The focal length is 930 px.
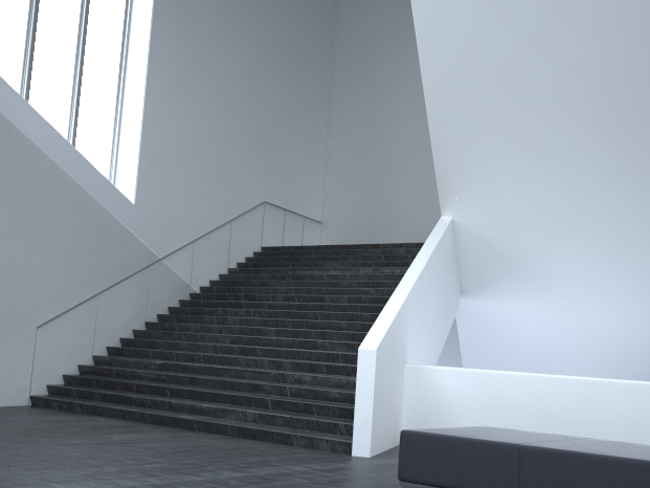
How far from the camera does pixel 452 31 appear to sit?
13.3 m

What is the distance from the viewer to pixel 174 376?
14.7m

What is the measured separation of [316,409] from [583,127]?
5.42 metres

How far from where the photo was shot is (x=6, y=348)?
48.4ft

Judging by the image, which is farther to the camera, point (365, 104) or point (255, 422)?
point (365, 104)

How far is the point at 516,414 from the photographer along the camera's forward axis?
1155cm

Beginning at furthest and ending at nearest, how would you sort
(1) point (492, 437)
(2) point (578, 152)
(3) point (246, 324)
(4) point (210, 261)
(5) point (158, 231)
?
(4) point (210, 261)
(5) point (158, 231)
(3) point (246, 324)
(2) point (578, 152)
(1) point (492, 437)

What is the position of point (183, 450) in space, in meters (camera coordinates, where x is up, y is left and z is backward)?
(-2.29, 1.56, -10.35)

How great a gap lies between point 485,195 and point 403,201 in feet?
27.4

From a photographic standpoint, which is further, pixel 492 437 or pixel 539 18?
pixel 539 18

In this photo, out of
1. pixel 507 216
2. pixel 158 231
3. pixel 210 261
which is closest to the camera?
pixel 507 216

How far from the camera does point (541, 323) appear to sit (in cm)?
1724

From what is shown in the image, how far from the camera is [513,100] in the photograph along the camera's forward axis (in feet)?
44.4

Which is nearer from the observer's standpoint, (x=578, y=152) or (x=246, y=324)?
(x=578, y=152)

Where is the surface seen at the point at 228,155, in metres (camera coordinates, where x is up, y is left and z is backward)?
(1.99, 2.16, -20.92)

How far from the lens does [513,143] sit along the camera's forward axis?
1420 cm

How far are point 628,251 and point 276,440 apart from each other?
6.34 meters

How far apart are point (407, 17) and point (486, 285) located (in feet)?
32.3

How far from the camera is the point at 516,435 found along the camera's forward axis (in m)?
8.26

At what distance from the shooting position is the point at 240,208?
2144 centimetres

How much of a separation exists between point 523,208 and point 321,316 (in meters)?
3.94

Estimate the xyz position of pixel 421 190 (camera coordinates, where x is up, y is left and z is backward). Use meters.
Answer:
(1.37, -2.45, -23.57)

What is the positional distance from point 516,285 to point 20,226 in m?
8.64
